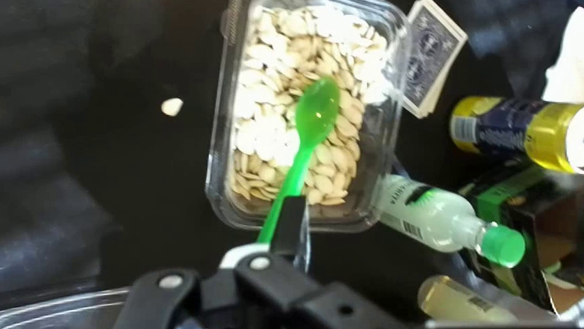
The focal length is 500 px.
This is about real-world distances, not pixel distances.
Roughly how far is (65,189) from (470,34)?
0.384 meters

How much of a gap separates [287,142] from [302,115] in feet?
0.085

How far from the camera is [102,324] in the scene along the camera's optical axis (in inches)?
15.95

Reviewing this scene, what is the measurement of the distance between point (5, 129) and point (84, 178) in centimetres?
5.9

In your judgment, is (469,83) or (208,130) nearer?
(208,130)

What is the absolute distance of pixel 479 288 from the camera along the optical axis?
1.765 ft

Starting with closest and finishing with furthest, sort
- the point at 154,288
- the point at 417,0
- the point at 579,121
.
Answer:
the point at 154,288, the point at 579,121, the point at 417,0

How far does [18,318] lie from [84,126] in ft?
0.473

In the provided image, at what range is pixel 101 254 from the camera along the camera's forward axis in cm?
39.9

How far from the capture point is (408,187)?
42.0 centimetres

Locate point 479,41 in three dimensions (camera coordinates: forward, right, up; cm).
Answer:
(49.0, 19.0, 12.5)

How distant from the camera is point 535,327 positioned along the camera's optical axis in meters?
0.092

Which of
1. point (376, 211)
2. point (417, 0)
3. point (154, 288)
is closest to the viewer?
point (154, 288)

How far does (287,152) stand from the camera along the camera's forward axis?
38.9 centimetres

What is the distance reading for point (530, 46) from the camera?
1.684 ft

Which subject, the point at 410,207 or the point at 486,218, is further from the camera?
the point at 486,218

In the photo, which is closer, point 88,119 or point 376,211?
point 88,119

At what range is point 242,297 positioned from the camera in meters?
0.113

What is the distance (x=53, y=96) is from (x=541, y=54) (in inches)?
18.42

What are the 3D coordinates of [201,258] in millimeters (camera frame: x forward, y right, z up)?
(425, -73, -77)

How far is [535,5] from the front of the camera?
50.7 cm

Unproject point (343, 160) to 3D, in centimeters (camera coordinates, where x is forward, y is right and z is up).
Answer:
(40.5, 4.2, 0.3)

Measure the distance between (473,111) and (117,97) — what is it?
307 mm
